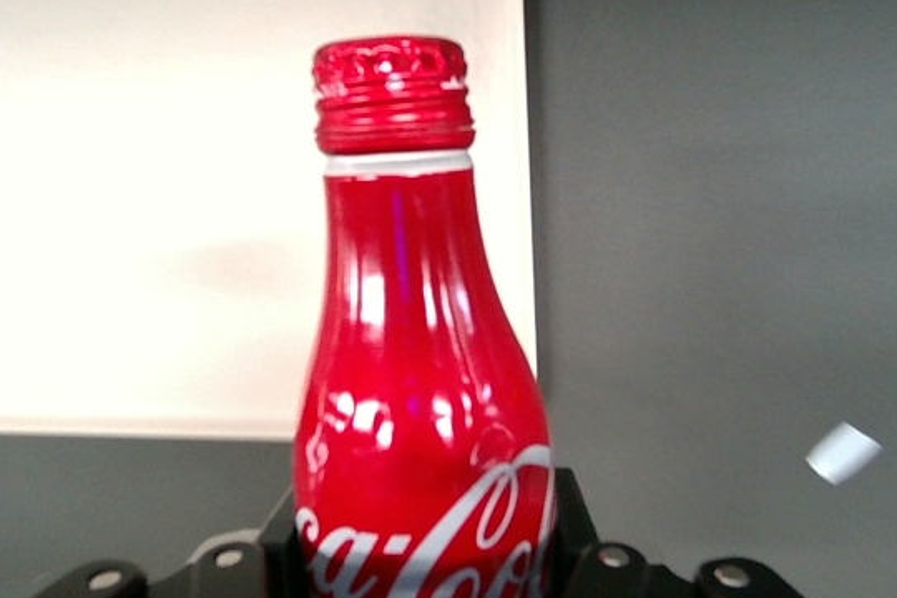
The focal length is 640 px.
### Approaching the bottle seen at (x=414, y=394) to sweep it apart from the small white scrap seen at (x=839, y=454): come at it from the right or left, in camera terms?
right

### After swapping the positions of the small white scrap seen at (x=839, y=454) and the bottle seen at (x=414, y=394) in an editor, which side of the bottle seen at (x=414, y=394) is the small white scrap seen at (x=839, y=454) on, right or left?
left

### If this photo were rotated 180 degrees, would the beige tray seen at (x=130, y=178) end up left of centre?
no

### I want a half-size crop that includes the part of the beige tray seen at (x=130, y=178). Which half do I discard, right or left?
right

